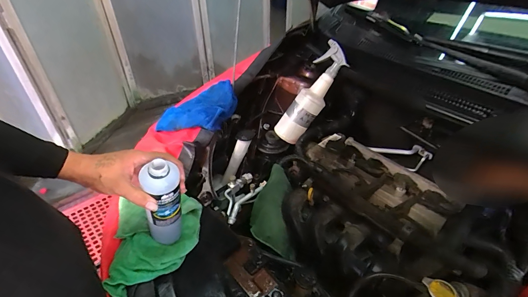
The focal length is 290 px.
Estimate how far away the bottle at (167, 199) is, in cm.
51.2
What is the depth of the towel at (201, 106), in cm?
85.4
